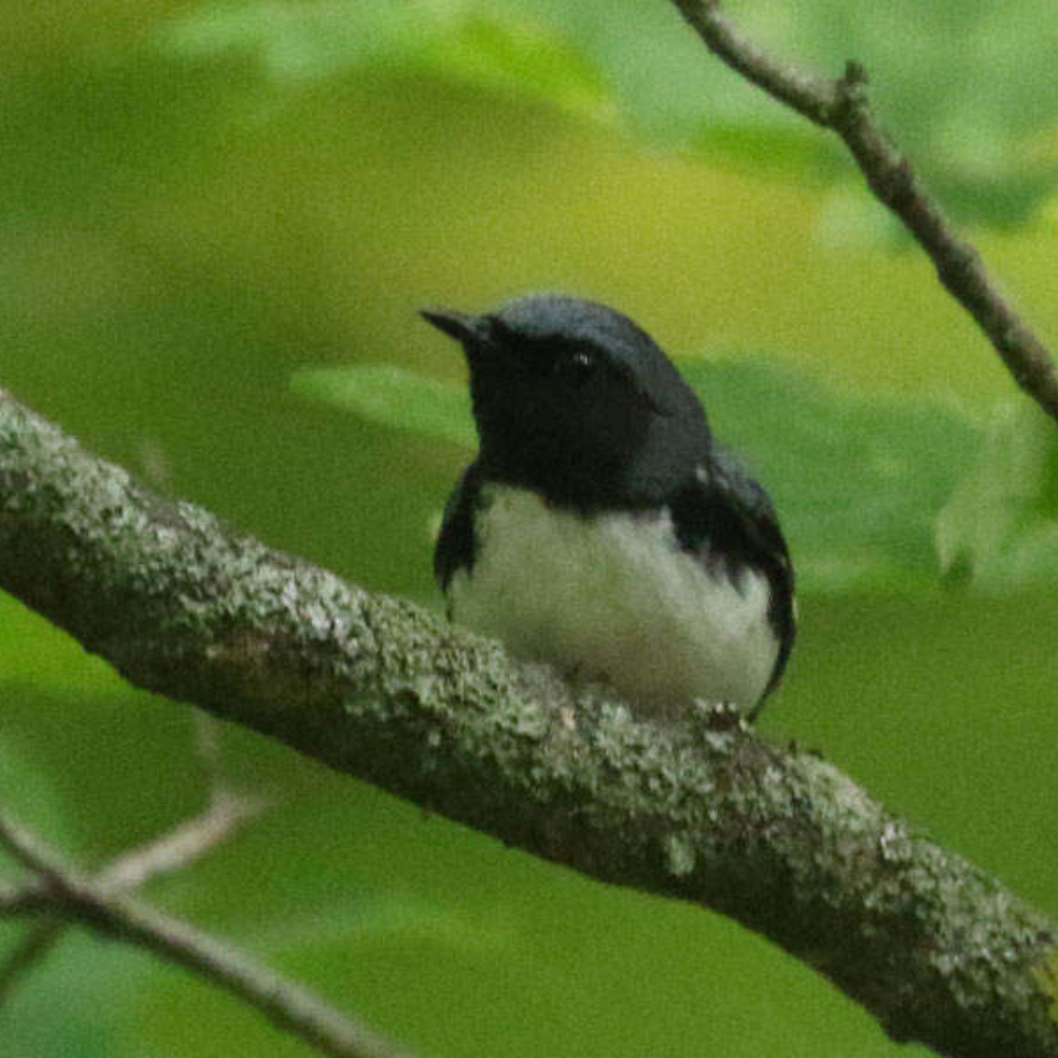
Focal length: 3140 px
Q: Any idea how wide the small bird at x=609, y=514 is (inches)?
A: Around 1.8in across.
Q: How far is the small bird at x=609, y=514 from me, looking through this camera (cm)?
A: Depth: 43.5cm.
